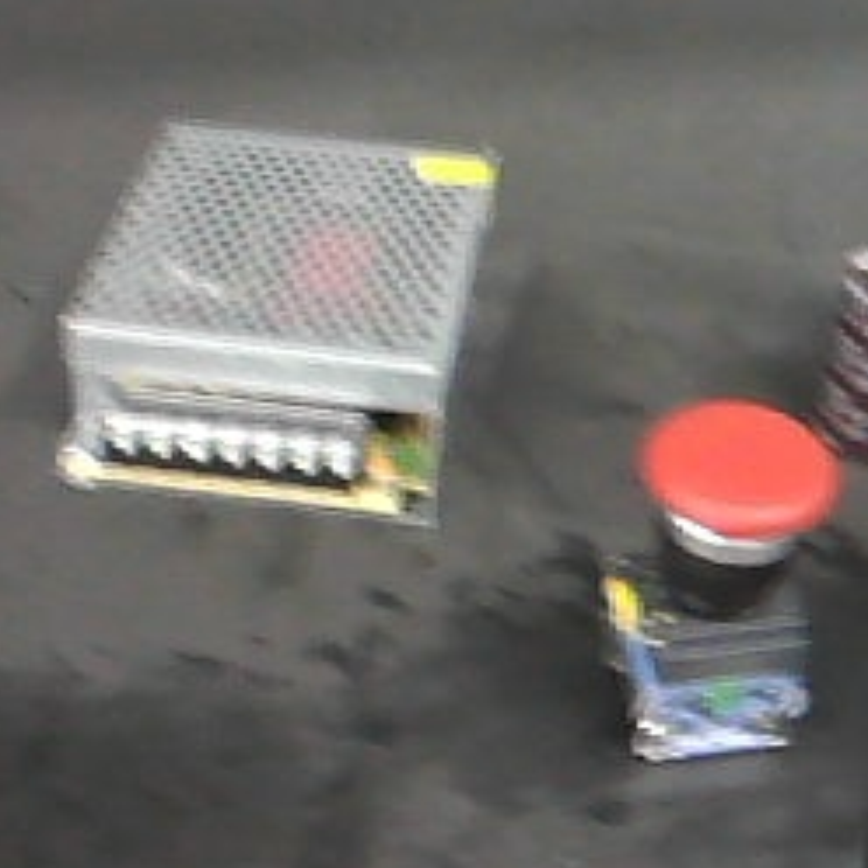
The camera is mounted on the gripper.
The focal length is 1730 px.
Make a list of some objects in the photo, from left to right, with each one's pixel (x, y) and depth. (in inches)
silver metal power supply: [264, 313]; 17.8 in
red push button: [726, 467]; 13.8 in

